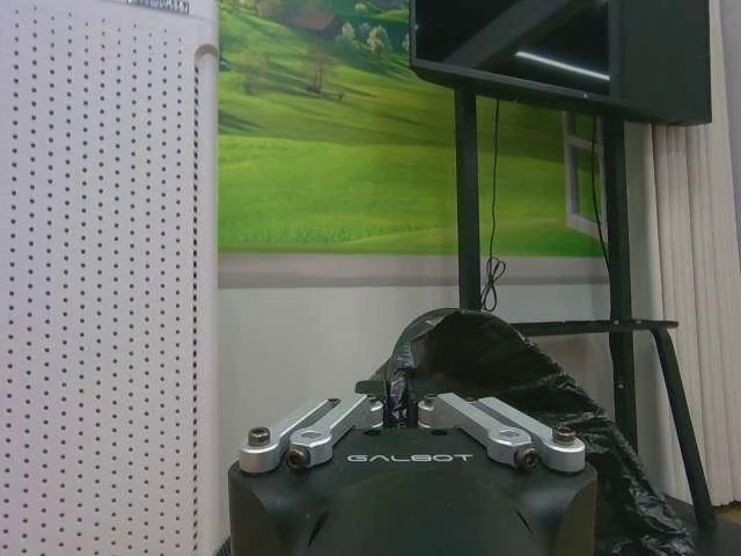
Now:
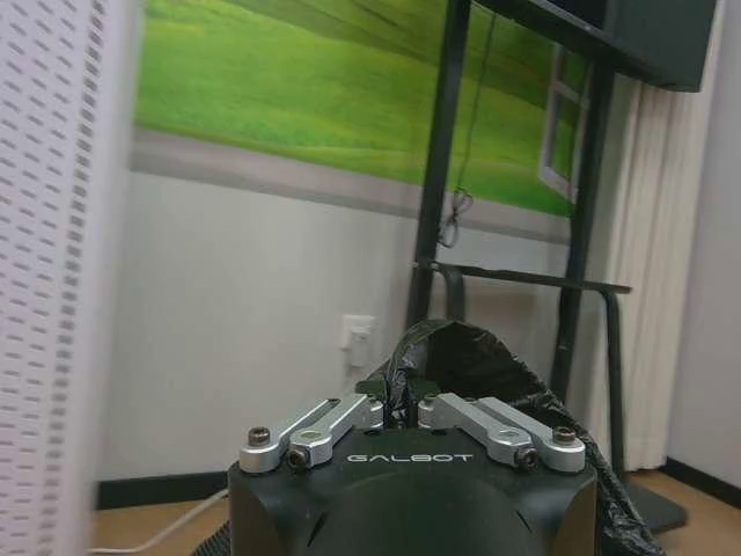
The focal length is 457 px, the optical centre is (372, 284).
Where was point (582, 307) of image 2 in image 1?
[635, 345]
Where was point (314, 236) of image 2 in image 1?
[368, 317]
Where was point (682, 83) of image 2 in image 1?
[692, 119]
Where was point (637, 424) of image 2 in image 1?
[719, 454]
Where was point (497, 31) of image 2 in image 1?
[503, 108]
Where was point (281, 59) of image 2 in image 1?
[320, 172]
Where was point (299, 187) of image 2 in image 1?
[349, 276]
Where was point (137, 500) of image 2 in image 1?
out of view
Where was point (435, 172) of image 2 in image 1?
[467, 245]
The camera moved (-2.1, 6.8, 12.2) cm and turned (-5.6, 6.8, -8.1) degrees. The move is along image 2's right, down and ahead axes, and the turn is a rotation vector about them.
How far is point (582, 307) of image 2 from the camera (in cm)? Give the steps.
In image 1: (635, 345)
Lens distortion: small
Corrected for the turn = (635, 345) rotated by (5.6, -6.8, 8.1) degrees = (558, 328)
Shift in x = 558 - 582 = -24 px
Pixels from centre = 558 - 372 = 186 px
Depth = (focal length * move right - pixels from centre * move ahead) / shift = (457 * (-2.1) - 186 * 12.2) / (-24) = (-959.7 - 2269.2) / (-24) = -3228.9 / (-24) = 134.5 cm
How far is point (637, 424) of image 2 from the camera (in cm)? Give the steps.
In image 1: (719, 454)
Lens distortion: small
Corrected for the turn = (719, 454) rotated by (5.6, -6.8, 8.1) degrees = (610, 433)
Shift in x = 610 - 637 = -27 px
Pixels from centre = 610 - 372 = 238 px
Depth = (focal length * move right - pixels from centre * move ahead) / shift = (457 * (-2.1) - 238 * 12.2) / (-27) = (-959.7 - 2903.6) / (-27) = -3863.3 / (-27) = 143.1 cm
